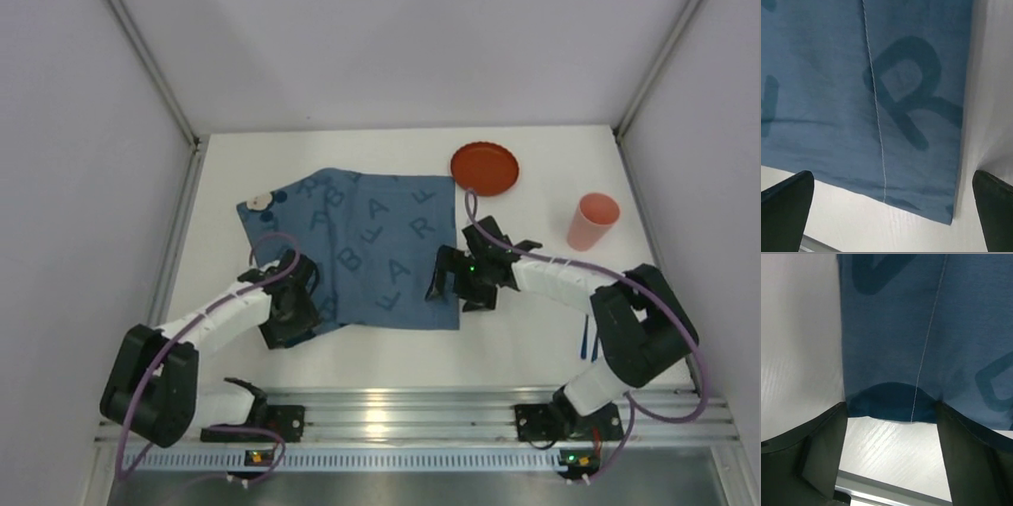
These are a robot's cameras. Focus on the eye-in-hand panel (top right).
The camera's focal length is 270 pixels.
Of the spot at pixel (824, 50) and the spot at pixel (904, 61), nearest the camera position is the spot at pixel (904, 61).
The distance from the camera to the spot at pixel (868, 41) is 13 cm.
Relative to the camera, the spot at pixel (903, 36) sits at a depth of 12 cm.
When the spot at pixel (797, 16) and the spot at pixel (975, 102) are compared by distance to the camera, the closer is the spot at pixel (975, 102).
